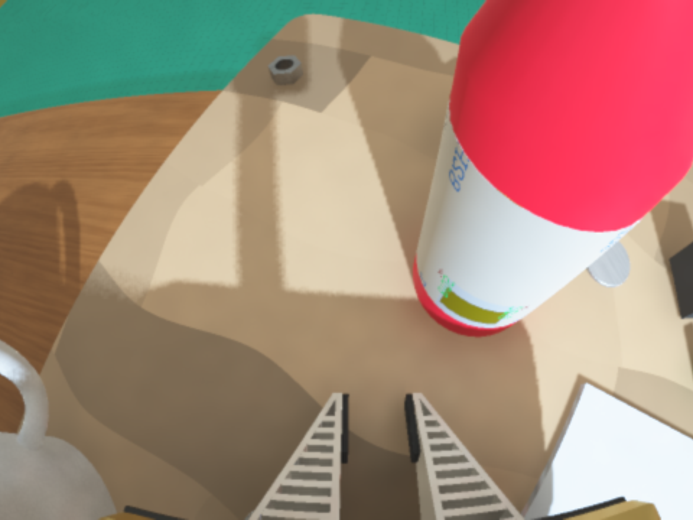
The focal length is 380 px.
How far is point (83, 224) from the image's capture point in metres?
0.165

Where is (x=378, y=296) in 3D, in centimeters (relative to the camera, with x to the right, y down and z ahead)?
(1.2, 1.4, 14.0)

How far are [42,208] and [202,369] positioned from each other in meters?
0.148

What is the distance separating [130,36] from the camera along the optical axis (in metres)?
1.303

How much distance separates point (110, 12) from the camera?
1472 mm

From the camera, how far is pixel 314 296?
0.142 m

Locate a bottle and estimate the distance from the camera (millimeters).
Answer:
(558, 146), 45 millimeters

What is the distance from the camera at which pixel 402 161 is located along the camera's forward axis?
164 mm

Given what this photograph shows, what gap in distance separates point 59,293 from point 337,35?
8.34 inches

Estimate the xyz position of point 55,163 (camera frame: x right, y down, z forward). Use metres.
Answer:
(-0.183, -0.060, 0.186)

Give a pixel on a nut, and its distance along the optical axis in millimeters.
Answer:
[286,75], 184 millimeters

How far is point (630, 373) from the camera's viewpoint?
11.9 centimetres

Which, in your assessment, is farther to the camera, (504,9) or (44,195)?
(44,195)

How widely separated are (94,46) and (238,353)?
76.49 inches

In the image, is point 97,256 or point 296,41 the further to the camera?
point 296,41

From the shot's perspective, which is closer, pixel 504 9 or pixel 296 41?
pixel 504 9

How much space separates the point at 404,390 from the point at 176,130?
6.69 inches

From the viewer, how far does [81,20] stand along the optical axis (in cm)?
150.2

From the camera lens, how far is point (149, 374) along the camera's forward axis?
133 millimetres

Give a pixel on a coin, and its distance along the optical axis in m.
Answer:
(611, 266), 0.135 m
